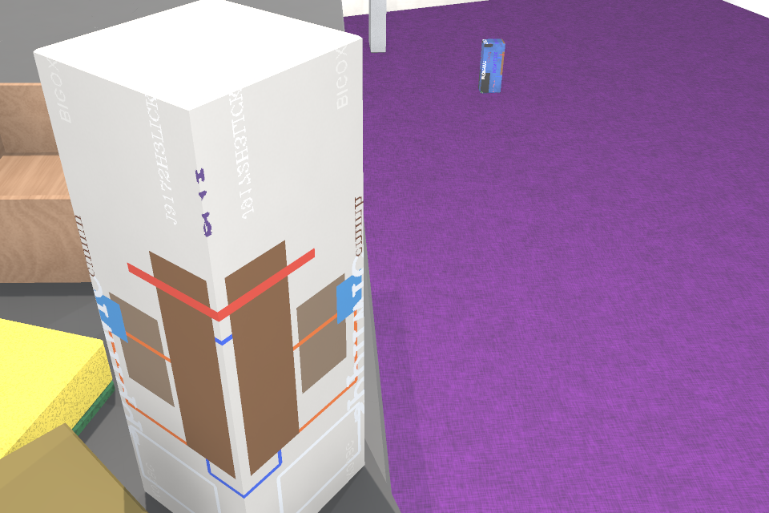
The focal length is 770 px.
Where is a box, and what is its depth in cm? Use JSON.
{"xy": [223, 245], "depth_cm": 21.7}
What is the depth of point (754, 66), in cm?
332.4
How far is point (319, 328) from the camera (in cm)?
27.3
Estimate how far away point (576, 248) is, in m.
2.15
